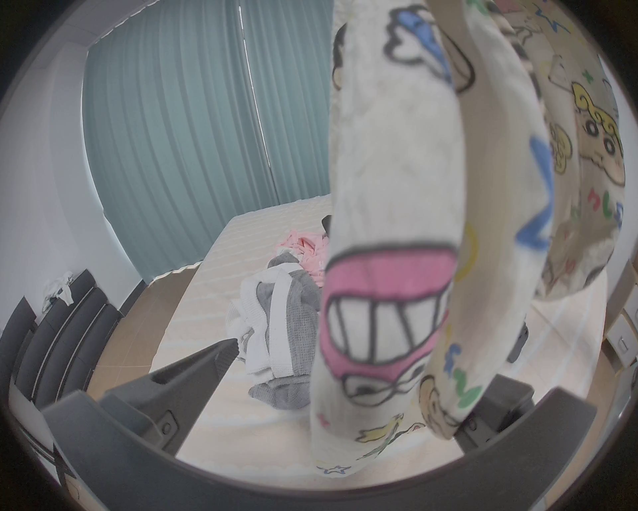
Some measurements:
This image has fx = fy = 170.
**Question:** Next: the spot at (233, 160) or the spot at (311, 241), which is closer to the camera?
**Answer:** spot at (311, 241)

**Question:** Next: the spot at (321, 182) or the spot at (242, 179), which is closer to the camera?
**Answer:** spot at (242, 179)

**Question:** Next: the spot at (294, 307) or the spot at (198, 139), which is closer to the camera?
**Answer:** spot at (294, 307)

